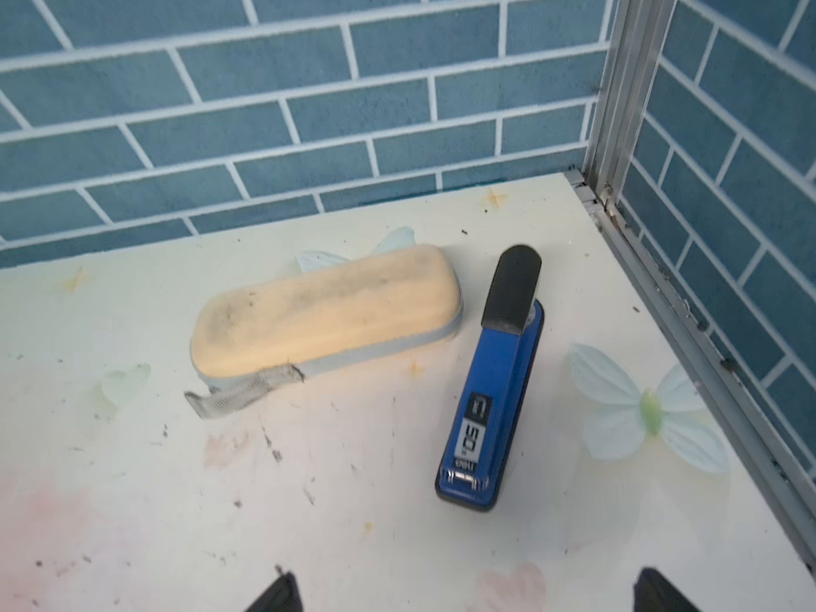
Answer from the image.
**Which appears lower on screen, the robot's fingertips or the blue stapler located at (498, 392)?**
the robot's fingertips

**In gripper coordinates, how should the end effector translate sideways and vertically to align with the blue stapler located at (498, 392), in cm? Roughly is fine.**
2 centimetres to the right; 3 centimetres down

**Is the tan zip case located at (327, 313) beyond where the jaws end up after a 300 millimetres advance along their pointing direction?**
no

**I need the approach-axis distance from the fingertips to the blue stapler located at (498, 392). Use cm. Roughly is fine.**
14 centimetres

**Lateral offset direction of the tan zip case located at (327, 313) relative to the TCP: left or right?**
left

